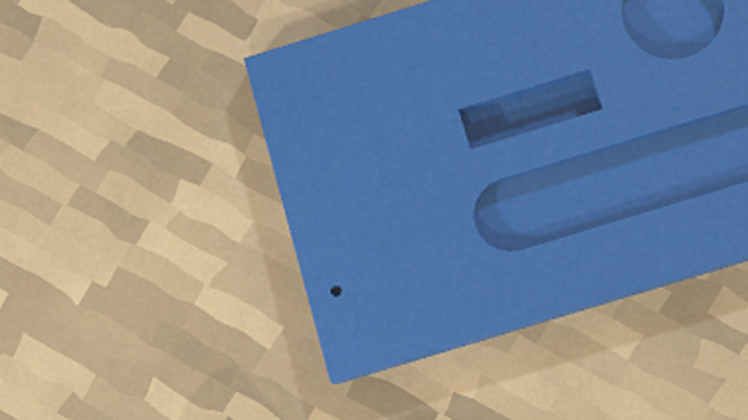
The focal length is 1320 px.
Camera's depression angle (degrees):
76 deg
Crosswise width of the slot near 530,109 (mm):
15 mm
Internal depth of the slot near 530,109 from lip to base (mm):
8 mm
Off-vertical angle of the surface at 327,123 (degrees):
90 deg
